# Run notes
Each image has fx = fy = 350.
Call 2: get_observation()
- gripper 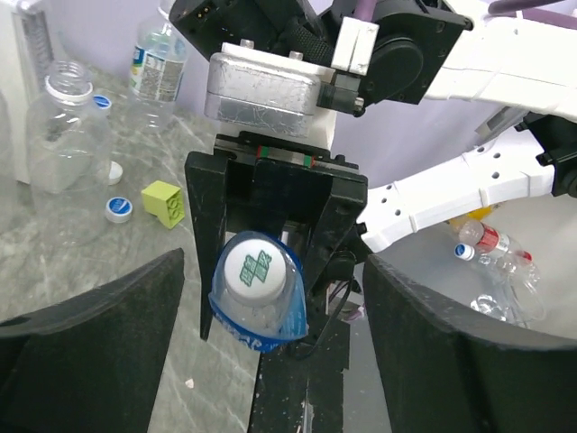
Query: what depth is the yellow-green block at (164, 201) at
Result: The yellow-green block at (164, 201) has a depth from the camera of 44 centimetres.
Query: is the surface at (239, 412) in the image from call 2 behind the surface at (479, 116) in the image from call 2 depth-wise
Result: no
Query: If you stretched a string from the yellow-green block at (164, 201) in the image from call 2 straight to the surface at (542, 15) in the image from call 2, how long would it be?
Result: The surface at (542, 15) in the image from call 2 lies at a distance from the yellow-green block at (164, 201) in the image from call 2 of about 48 centimetres.
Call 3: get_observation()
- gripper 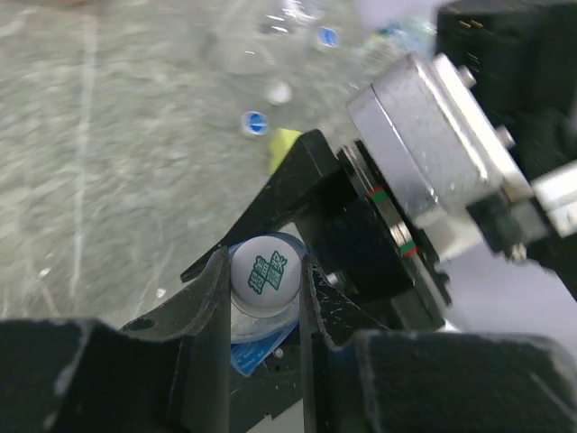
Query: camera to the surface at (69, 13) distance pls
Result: The range from the camera to the surface at (69, 13) is 34 centimetres.
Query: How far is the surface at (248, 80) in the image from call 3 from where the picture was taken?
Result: The z-distance from the camera to the surface at (248, 80) in the image from call 3 is 44 centimetres.
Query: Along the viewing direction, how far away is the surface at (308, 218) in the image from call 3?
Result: The camera's distance to the surface at (308, 218) in the image from call 3 comes out to 20 centimetres.
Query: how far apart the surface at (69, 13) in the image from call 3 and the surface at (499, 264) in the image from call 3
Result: The surface at (69, 13) in the image from call 3 and the surface at (499, 264) in the image from call 3 sit about 66 centimetres from each other.
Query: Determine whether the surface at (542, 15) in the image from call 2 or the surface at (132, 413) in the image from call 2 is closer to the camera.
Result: Between the surface at (132, 413) in the image from call 2 and the surface at (542, 15) in the image from call 2, the nearer to the camera turns out to be the surface at (132, 413) in the image from call 2.
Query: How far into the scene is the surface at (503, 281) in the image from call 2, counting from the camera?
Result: In camera coordinates, the surface at (503, 281) in the image from call 2 has a depth of 73 centimetres.
